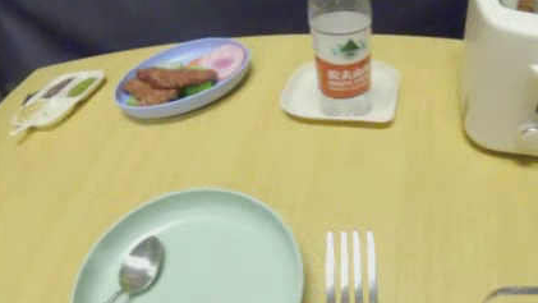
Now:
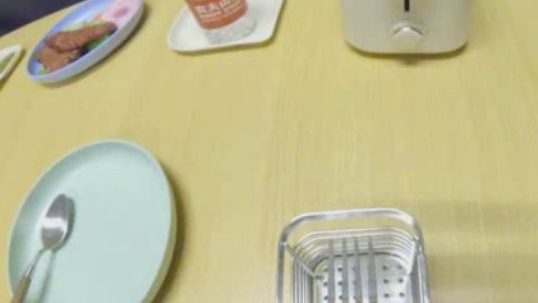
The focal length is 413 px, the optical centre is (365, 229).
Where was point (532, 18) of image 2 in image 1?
out of view
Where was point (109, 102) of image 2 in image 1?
[211, 153]
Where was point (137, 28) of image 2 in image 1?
[242, 82]
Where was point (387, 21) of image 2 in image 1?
[518, 120]
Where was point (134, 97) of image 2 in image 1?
[242, 153]
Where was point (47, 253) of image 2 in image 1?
[125, 296]
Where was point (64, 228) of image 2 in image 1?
[151, 273]
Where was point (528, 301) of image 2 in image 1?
out of view
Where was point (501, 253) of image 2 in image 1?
out of view
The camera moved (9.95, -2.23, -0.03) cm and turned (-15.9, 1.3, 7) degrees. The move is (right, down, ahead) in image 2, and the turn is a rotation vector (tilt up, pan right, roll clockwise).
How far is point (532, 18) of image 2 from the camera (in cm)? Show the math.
Match in image 1: out of view, so can't triangulate
Depth ≈ 39.9 cm
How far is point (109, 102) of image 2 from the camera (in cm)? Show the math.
Match in image 1: (211, 153)
Lens distortion: too large to triangulate
Depth ≈ 40.0 cm
